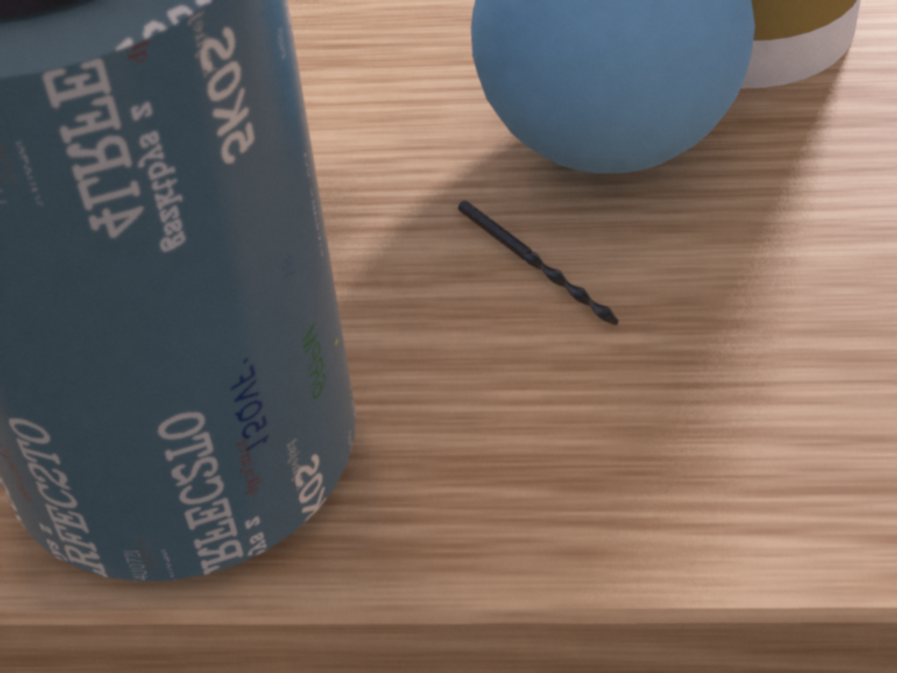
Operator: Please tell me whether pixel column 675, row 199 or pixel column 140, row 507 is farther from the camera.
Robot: pixel column 675, row 199
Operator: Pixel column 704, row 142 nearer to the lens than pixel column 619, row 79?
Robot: no
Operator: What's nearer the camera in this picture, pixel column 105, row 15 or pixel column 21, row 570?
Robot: pixel column 105, row 15
